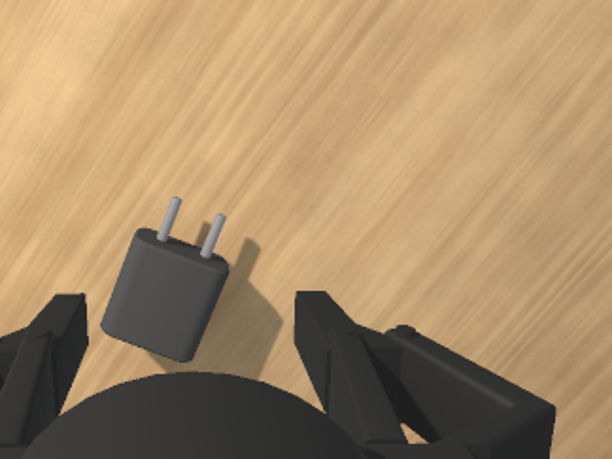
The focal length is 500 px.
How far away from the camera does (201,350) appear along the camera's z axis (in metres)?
0.224

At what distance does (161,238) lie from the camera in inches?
7.65

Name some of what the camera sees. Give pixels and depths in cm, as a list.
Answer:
- charger (167, 289): 19.0 cm

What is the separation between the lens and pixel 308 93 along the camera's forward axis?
207 millimetres

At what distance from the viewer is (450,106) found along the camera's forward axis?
0.220 metres

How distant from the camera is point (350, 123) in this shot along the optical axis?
21.3 cm

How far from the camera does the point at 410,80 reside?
0.214 metres

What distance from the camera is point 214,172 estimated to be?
0.677ft
